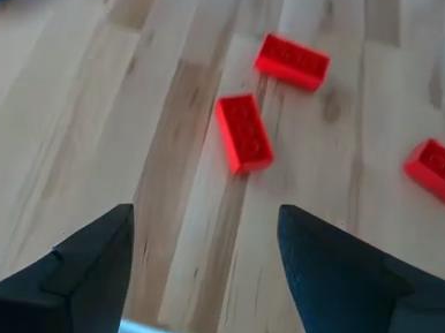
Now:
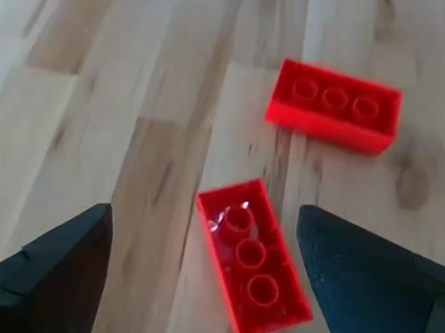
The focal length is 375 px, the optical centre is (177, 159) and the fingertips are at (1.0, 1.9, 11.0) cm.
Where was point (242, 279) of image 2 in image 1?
[240, 141]
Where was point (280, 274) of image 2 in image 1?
[260, 141]
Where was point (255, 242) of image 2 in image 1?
[248, 125]
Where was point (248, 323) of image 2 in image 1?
[242, 160]
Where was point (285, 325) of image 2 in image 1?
[259, 164]
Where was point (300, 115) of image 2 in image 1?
[274, 65]
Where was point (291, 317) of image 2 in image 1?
[263, 159]
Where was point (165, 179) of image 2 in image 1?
[195, 96]
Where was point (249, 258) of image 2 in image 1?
[245, 132]
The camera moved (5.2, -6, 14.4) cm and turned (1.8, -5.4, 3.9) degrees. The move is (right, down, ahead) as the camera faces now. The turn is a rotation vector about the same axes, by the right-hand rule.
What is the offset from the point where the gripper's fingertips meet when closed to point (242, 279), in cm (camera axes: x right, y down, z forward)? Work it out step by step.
Same point in image 1: (240, 141)
Lens distortion: small
Corrected for the turn = (240, 141) rotated by (-1.8, 5.4, -3.9) degrees = (276, 147)
Disparity in y = 147 − 279 = -132 px
Pixels from centre = 147 − 159 = -12 px
Depth = (focal length × move down − pixels from centre × move ahead) ÷ disparity = (375 × (-6) − (-12) × 14.4) ÷ (-132) = (-2250 − (-172.8)) ÷ (-132) = -2077.2 ÷ (-132) = 15.7 cm
Right of the camera = (x − centre x) × depth ÷ focal length = (242 − 177) × 15.7 ÷ 375 = 2.7 cm
Down from the camera = (y − centre y) × depth ÷ focal length = (279 − 159) × 15.7 ÷ 375 = 5.0 cm
From the fingertips = (right, down, depth) − fingertips = (2.7, 5.0, 15.7) − (1.0, 1.9, 11.0) = (1.7, 3.1, 4.7) cm
Between the fingers? no
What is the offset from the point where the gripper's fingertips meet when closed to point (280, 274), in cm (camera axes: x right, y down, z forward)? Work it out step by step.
Same point in image 1: (260, 141)
Lens distortion: small
Corrected for the turn = (260, 141) rotated by (-1.8, 5.4, -3.9) degrees = (297, 146)
Disparity in y = 146 − 274 = -128 px
Pixels from centre = 146 − 159 = -13 px
Depth = (focal length × move down − pixels from centre × move ahead) ÷ disparity = (375 × (-6) − (-13) × 14.4) ÷ (-128) = (-2250 − (-187.2)) ÷ (-128) = -2062.8 ÷ (-128) = 16.1 cm
Right of the camera = (x − centre x) × depth ÷ focal length = (280 − 177) × 16.1 ÷ 375 = 4.4 cm
Down from the camera = (y − centre y) × depth ÷ focal length = (274 − 159) × 16.1 ÷ 375 = 4.9 cm
From the fingertips = (right, down, depth) − fingertips = (4.4, 4.9, 16.1) − (1.0, 1.9, 11.0) = (3.4, 3.0, 5.1) cm
Between the fingers? no
